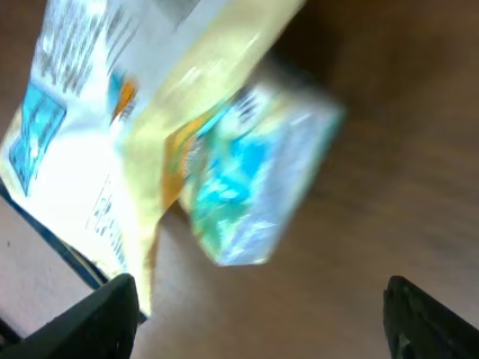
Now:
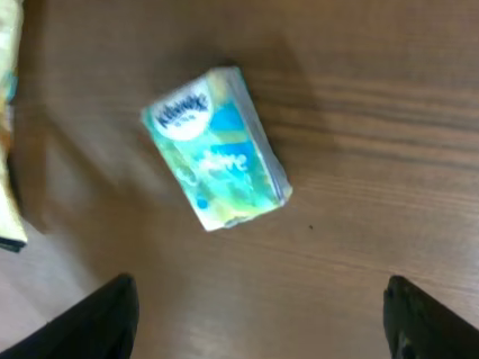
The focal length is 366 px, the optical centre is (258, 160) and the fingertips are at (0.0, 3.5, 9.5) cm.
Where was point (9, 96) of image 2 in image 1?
[207, 128]
